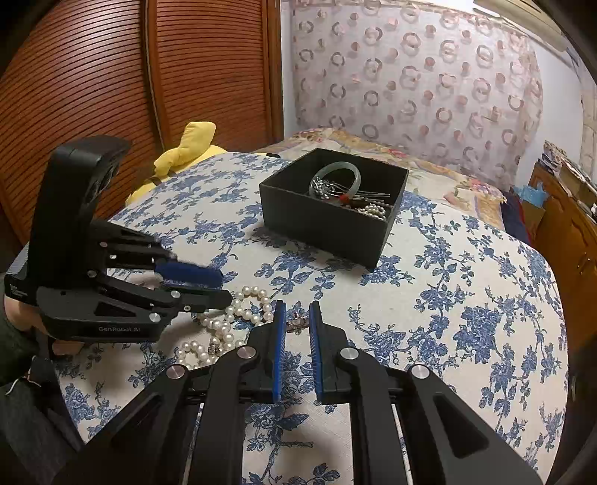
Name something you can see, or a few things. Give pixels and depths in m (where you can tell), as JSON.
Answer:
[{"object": "small reddish trinket", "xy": [295, 323], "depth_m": 0.173}, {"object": "green bangle", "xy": [338, 175]}]

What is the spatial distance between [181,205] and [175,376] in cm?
30.3

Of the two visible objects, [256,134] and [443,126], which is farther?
[443,126]

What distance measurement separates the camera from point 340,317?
0.579 ft

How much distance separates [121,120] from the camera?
21.89 inches

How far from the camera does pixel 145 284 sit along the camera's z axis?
203 mm

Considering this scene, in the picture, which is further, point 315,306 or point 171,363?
point 171,363

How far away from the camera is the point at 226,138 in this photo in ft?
3.384

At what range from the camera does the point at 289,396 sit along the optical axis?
133 mm

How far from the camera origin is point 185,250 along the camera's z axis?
23.9 centimetres

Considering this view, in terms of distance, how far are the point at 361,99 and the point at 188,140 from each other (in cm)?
175.5

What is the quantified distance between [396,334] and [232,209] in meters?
0.241

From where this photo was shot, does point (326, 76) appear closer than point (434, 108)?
No

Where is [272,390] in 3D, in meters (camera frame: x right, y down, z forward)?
(-0.008, 0.045, 0.065)

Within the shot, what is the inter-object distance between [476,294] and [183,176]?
1.617 ft

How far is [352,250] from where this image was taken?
0.207 m

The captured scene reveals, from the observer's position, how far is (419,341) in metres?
0.154

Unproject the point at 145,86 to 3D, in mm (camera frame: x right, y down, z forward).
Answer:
(-581, -633, 564)
